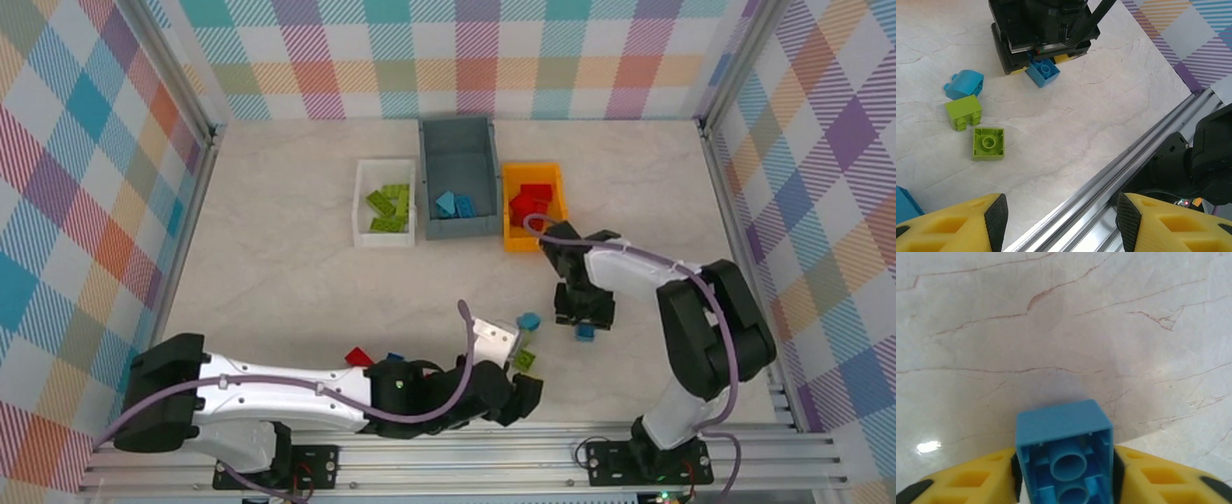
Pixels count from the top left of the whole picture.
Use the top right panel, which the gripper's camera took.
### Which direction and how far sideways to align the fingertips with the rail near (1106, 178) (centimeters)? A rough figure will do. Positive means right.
6

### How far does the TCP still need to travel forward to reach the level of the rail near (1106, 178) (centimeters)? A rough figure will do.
16

